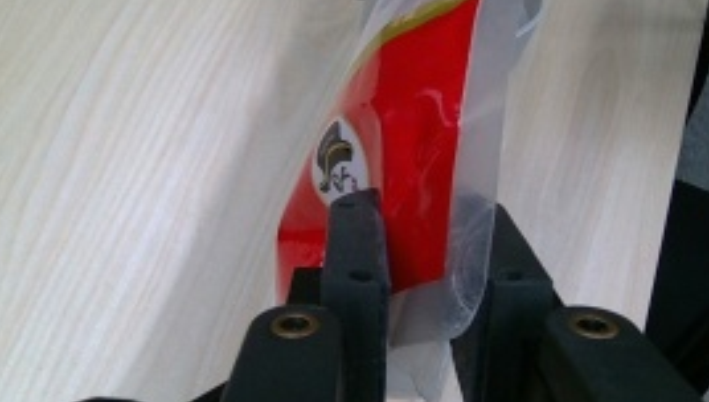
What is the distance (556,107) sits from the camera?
1.224ft

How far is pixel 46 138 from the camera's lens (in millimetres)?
343

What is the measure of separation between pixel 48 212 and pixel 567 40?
34.3 cm

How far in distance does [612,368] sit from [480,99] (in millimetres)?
45

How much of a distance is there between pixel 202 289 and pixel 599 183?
247 millimetres

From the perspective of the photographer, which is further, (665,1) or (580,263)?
(665,1)

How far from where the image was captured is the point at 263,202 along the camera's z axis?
1.105ft

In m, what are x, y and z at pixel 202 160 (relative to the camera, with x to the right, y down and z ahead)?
(-0.089, -0.024, 0.344)

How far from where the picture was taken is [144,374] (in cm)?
29.7

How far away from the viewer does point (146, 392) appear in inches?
11.56

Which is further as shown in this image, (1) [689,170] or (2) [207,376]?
(1) [689,170]

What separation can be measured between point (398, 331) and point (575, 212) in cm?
27.8

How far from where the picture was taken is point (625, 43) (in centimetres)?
39.6

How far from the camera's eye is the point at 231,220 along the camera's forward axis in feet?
1.09

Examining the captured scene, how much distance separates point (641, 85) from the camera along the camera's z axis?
1.260ft

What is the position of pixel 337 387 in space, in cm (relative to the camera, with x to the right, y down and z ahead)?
(-0.2, 2.1, 6.4)

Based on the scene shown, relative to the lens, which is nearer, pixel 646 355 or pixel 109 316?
pixel 646 355

